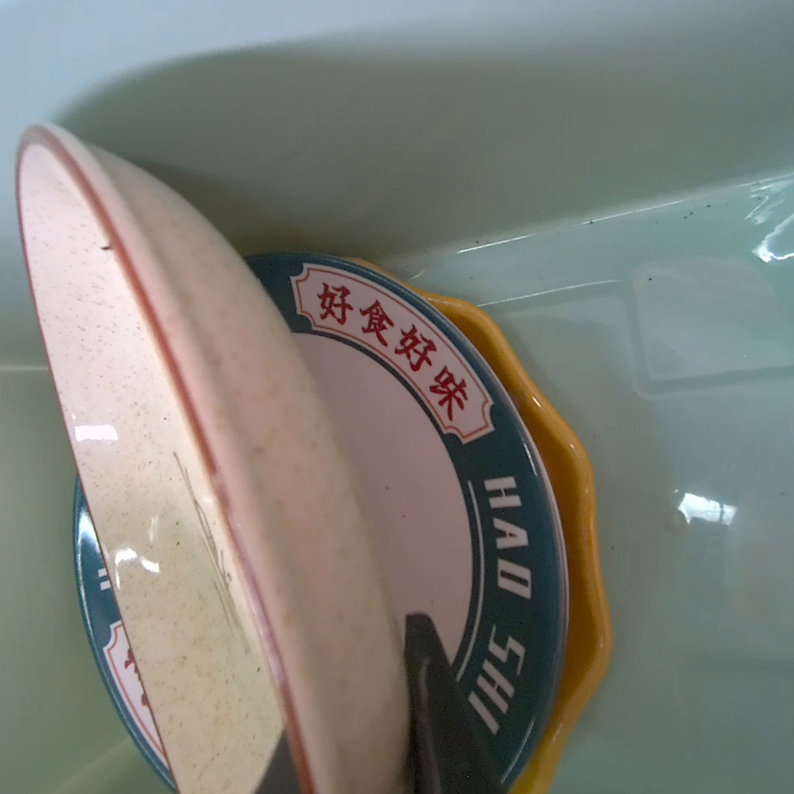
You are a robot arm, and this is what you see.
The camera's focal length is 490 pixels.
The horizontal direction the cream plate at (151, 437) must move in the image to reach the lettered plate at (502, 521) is right.
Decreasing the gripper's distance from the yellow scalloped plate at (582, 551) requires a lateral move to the right.
